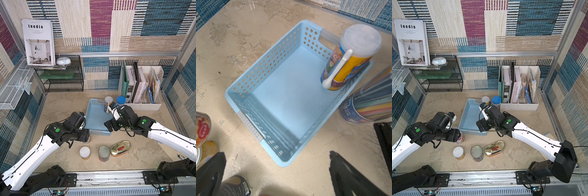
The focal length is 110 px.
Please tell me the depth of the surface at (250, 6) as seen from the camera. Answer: 473 mm
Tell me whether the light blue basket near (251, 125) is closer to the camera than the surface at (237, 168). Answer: yep
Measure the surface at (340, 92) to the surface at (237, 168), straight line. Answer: 337 mm
